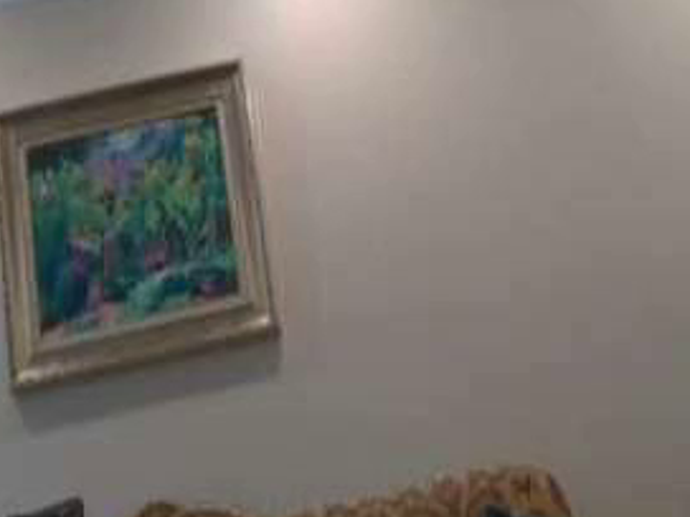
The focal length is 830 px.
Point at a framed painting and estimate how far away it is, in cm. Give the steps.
Pixel: (135, 224)
Edge pixels: (0, 247), (261, 207)
Size in pixels = √((261 − 0)² + (247 − 207)²) = 264 px
True size ≈ 77.8 cm
Depth = focal length × true size / size in pixels = 830 × 77.8 / 264 = 244.6 cm
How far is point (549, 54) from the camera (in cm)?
252.6
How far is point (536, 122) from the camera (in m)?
2.482
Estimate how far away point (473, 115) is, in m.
2.496
